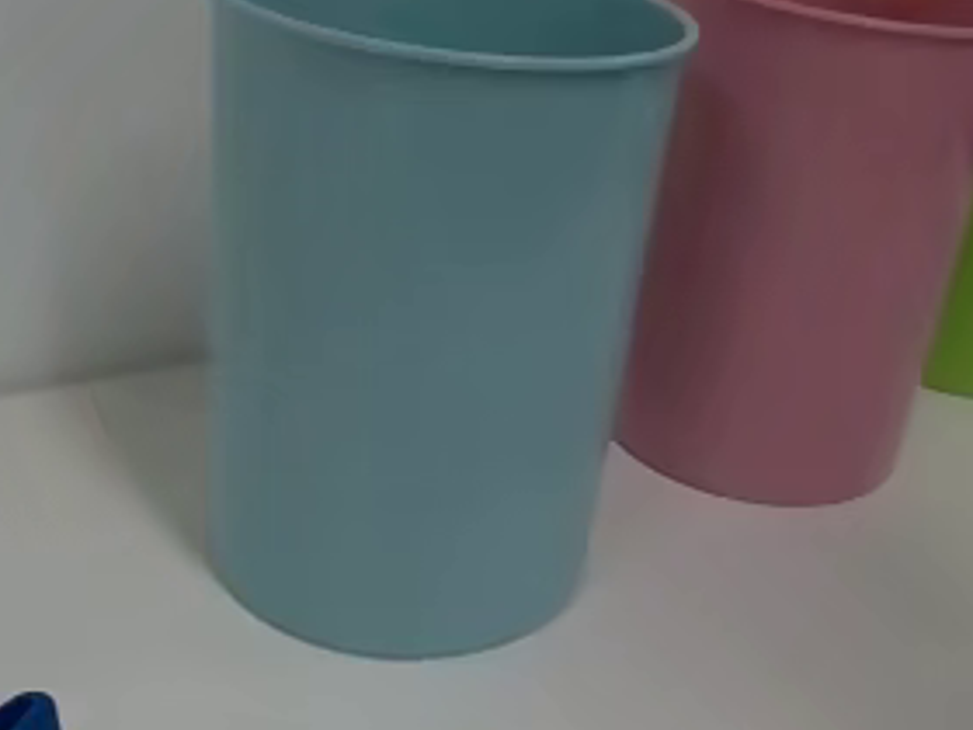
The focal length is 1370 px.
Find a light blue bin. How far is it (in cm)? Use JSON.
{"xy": [432, 234], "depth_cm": 39.2}
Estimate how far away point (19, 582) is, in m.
0.469
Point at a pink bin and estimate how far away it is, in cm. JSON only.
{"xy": [821, 172], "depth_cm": 51.0}
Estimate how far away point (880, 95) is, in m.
0.496
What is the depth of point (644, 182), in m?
0.427
